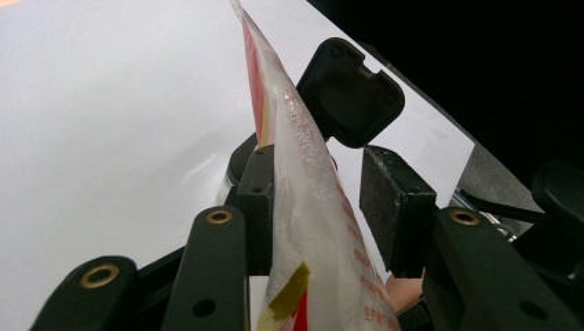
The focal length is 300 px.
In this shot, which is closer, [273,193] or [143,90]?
[273,193]

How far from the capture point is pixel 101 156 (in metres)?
0.267

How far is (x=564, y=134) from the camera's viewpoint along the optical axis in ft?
3.207

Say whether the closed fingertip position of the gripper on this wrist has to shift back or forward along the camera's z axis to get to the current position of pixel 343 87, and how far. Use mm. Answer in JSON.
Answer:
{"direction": "forward", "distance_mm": 100}

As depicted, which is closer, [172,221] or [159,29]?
[172,221]

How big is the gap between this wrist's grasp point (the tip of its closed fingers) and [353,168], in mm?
254

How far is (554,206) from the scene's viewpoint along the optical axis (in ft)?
1.042

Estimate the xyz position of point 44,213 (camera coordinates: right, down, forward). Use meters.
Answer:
(-0.196, 0.037, 0.235)

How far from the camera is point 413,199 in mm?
77

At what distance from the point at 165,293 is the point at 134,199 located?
0.738ft

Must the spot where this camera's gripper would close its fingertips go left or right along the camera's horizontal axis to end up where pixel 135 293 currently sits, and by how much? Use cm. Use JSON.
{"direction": "left", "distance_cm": 4.1}

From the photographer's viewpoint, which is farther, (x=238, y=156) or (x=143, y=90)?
(x=143, y=90)

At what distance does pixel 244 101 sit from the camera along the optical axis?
34.6cm

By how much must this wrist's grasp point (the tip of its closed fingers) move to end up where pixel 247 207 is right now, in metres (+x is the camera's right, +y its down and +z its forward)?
(-0.022, 0.009, -0.034)

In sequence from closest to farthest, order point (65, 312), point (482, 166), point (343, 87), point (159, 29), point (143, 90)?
point (65, 312), point (343, 87), point (143, 90), point (159, 29), point (482, 166)

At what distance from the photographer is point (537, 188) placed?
327 mm

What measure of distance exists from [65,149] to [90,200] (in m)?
0.053

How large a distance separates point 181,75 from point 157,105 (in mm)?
48

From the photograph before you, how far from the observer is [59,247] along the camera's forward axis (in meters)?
0.229

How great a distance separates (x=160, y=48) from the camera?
0.338 meters

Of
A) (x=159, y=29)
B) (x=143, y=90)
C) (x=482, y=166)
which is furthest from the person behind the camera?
(x=482, y=166)

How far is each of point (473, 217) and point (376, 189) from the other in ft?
0.094

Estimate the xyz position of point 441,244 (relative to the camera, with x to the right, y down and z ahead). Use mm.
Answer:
(35, 19, 70)

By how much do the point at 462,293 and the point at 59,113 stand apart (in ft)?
1.091

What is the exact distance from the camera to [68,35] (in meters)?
0.307

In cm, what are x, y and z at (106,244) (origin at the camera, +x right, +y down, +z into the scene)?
(-15.0, 6.4, 24.0)

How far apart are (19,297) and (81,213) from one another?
6.6 cm
